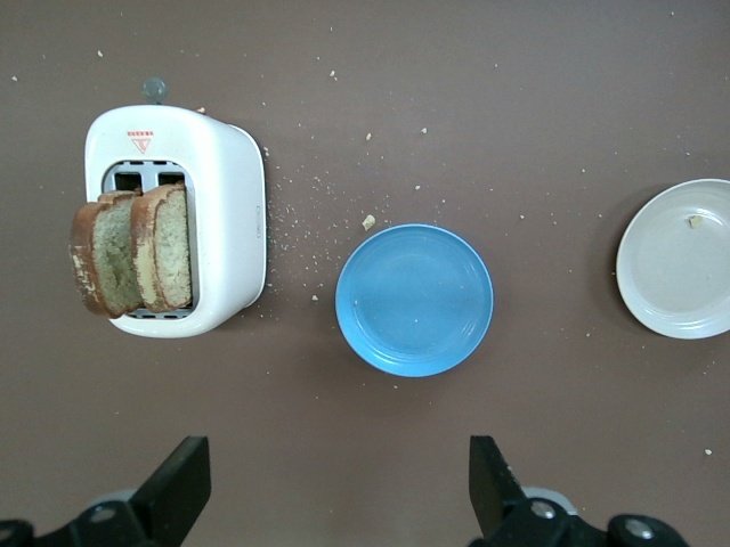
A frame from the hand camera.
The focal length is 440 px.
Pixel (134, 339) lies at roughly 60.4 cm from the camera.
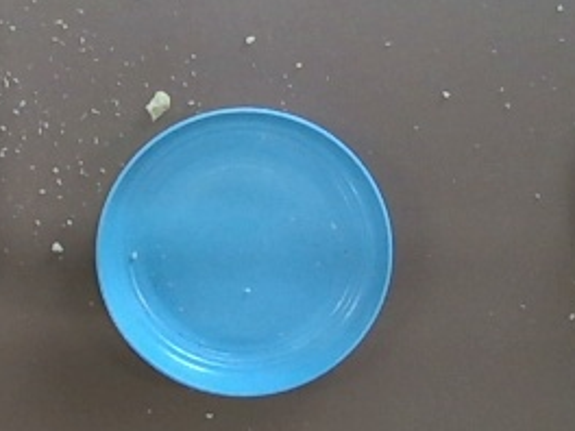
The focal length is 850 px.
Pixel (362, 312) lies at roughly 58.6 cm from the camera.
